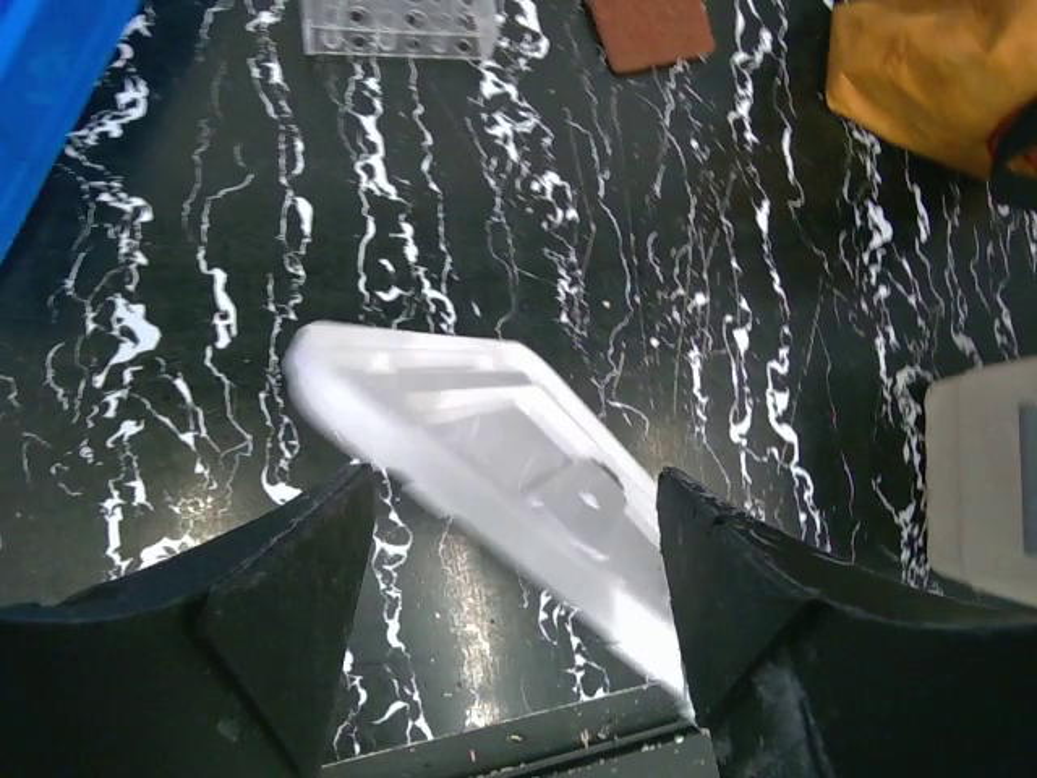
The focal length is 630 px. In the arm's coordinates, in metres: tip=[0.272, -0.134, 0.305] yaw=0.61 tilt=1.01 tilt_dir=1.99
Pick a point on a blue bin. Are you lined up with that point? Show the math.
Blue bin: pixel (59, 44)
Going straight down, the gripper lands at: (390, 470)
Gap right in the picture ≈ -0.198 m
Gap up in the picture ≈ 0.235 m
Picture right, in the arm's axes = (cos(yaw), sin(yaw)) = (cos(0.61), sin(0.61)) = (0.820, 0.573)
Picture up, in the arm's axes = (-sin(yaw), cos(yaw)) = (-0.573, 0.820)
Move = gap right × picture right + gap up × picture up = -0.198 × (0.820, 0.573) + 0.235 × (-0.573, 0.820) = (-0.297, 0.079) m
New position = tip + move = (0.272, -0.134) + (-0.297, 0.079) = (-0.025, -0.055) m
Length of the move = √((-0.297)² + 0.079²) = 0.307 m
Lined up (within 0.02 m)? 0.307 ≥ 0.02, so no
